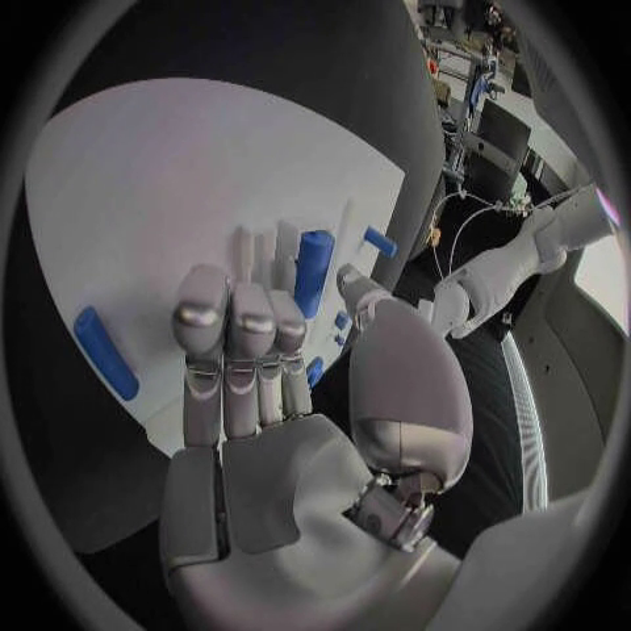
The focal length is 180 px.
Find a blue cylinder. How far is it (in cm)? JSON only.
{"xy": [316, 246], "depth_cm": 11.8}
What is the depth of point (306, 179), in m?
0.116
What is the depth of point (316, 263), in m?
0.125
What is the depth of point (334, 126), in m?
0.106
